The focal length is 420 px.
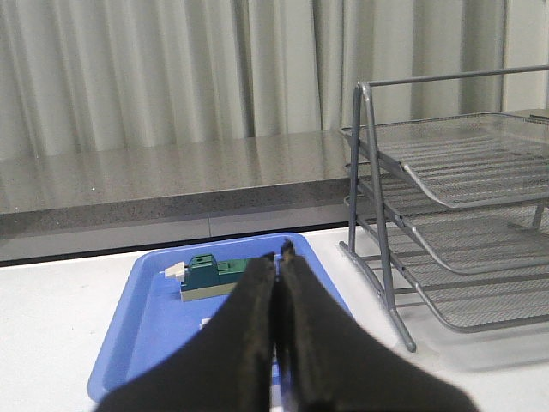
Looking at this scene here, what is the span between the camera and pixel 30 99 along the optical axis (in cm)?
126.7

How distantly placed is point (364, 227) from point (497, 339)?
21.2 cm

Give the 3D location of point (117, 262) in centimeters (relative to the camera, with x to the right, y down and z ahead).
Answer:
(-26.6, 12.7, 71.4)

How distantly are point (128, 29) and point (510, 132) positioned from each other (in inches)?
40.74

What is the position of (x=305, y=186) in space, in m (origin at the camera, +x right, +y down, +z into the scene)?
(0.054, 0.000, 0.746)

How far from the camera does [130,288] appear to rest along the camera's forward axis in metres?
0.55

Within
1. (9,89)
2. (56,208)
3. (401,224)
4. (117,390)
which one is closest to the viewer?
(117,390)

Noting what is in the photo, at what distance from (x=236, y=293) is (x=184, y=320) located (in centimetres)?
45.5

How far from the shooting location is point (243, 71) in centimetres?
129.8

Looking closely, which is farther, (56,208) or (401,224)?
(56,208)

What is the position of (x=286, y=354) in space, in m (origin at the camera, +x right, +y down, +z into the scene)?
(0.003, 0.037, 0.093)

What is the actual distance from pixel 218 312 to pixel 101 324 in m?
0.52

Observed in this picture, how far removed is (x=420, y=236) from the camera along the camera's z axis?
39.4 cm

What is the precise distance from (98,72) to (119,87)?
0.07 m

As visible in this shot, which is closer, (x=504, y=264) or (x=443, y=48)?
(x=504, y=264)

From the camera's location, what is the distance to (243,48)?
1287mm

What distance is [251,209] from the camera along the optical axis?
75.4cm

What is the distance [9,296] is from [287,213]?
0.45 m

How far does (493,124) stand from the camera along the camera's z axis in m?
0.68

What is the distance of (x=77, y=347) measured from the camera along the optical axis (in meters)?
0.49

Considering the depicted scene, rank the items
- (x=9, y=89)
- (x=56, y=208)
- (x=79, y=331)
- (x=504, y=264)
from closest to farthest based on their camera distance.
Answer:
(x=504, y=264) < (x=79, y=331) < (x=56, y=208) < (x=9, y=89)

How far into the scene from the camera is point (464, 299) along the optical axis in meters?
0.49

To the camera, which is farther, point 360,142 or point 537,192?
point 360,142
